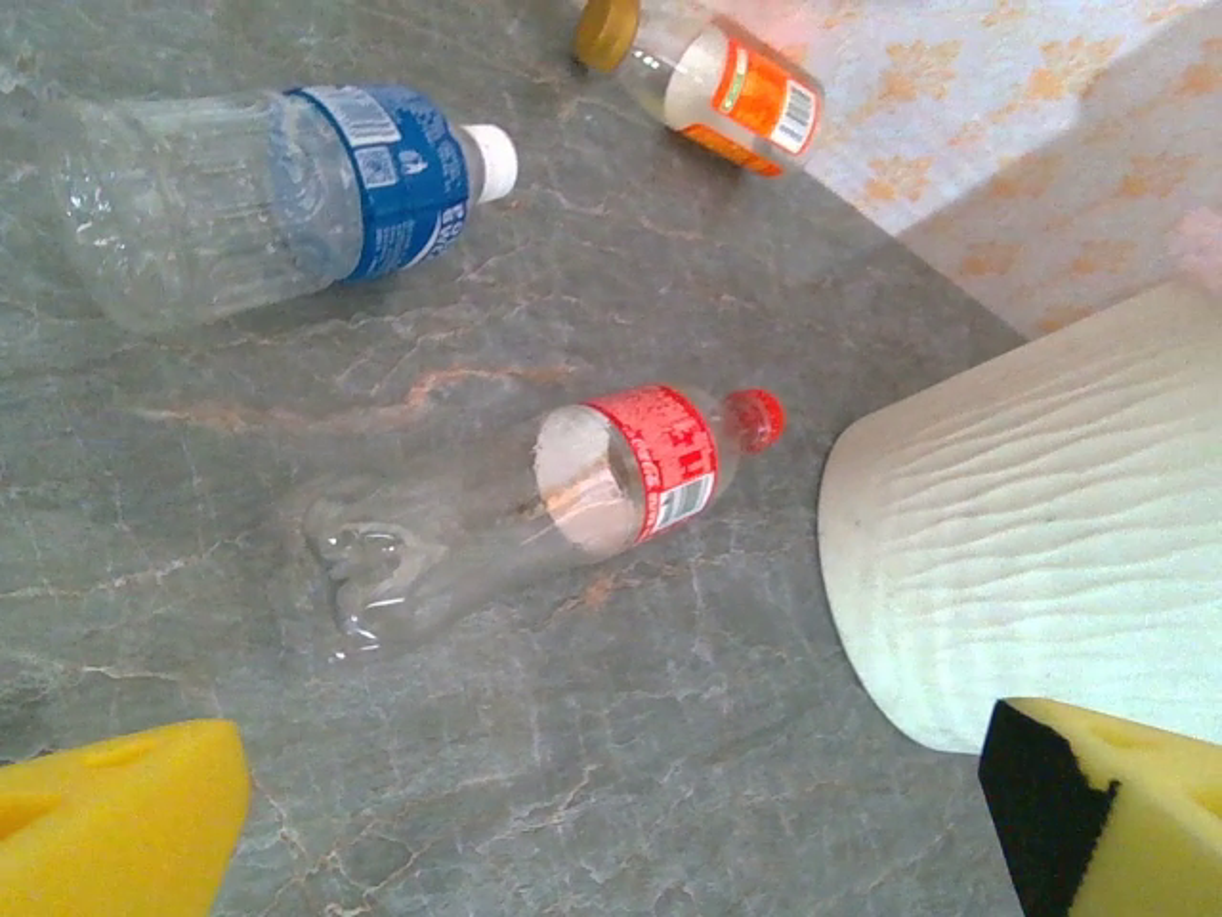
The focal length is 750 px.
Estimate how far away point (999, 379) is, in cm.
38.4
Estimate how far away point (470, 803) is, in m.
0.267
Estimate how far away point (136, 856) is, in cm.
7.5
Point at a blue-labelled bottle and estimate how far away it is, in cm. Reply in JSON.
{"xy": [210, 209], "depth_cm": 20.7}
